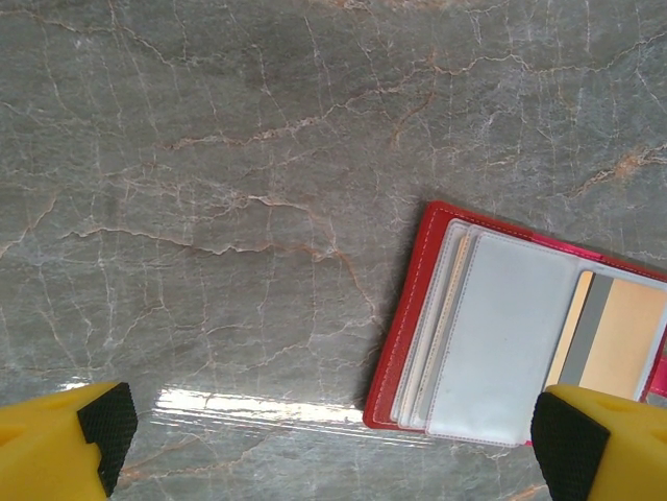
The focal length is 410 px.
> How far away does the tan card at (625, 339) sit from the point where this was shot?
approx. 20.6 centimeters
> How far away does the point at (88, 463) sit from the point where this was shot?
approx. 7.8 centimeters
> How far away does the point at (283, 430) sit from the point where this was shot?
approx. 18.1 centimeters
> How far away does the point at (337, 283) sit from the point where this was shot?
approx. 17.7 centimeters
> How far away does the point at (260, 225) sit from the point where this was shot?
approx. 16.6 centimeters
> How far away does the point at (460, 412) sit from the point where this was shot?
approx. 18.9 centimeters
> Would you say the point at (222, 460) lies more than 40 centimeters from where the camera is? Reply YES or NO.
NO
